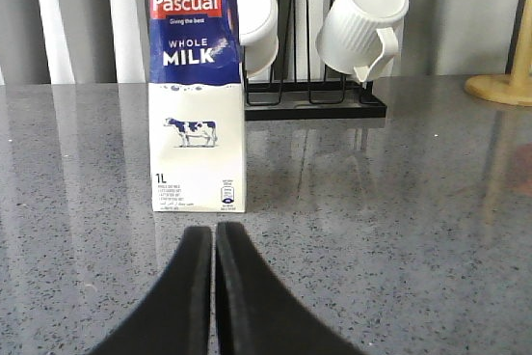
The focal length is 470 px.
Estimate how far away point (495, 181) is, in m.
0.421
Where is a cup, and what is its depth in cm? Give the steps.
Pixel: (357, 41)
Opposite edges: (331, 8), (396, 38)
Span in the image = √((396 - 331)² + (38 - 8)²) = 72 px
Real span ≈ 8.3 cm
Distance = focal length × real span / span in the image = 470 × 8.3 / 72 = 54.2 cm
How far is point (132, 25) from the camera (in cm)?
72.9
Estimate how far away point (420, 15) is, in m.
0.757
